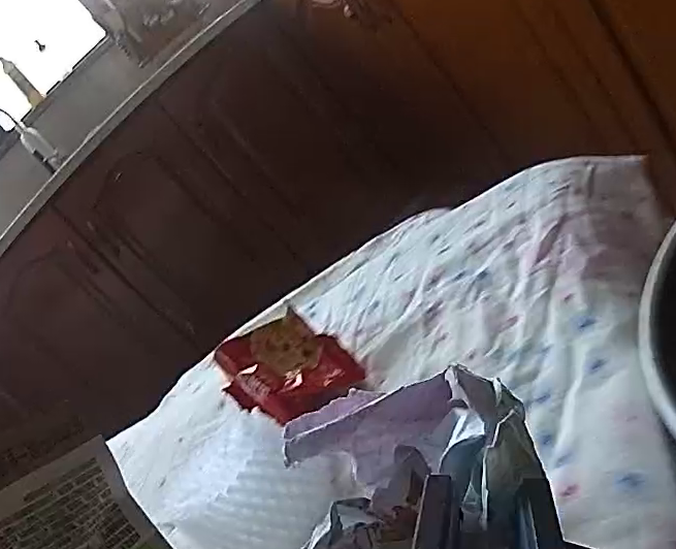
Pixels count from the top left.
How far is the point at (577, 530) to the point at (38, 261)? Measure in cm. I'd say 147.3 cm.
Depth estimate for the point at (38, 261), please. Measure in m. Roughly 1.409 m.
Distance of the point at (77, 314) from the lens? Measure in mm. Its depth is about 1458 mm.
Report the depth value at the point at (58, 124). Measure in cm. Close to 177.4 cm.
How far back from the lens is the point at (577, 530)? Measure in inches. Depth: 7.0 in.
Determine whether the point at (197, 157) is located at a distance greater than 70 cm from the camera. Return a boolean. true
